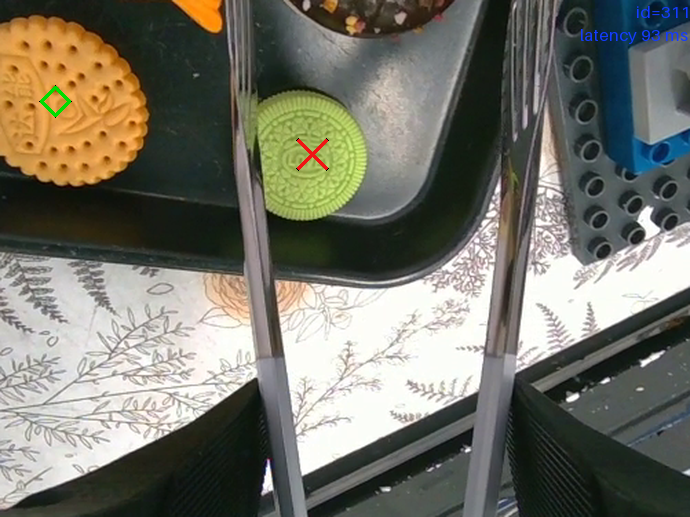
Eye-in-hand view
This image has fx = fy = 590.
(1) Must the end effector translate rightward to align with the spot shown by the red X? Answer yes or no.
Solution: no
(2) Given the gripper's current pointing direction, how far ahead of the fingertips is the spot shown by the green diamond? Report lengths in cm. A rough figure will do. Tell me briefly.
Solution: 7 cm forward.
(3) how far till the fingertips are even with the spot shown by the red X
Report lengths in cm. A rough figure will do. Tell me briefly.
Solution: Roughly 9 cm ahead of the tips.
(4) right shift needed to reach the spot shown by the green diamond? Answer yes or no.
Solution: no
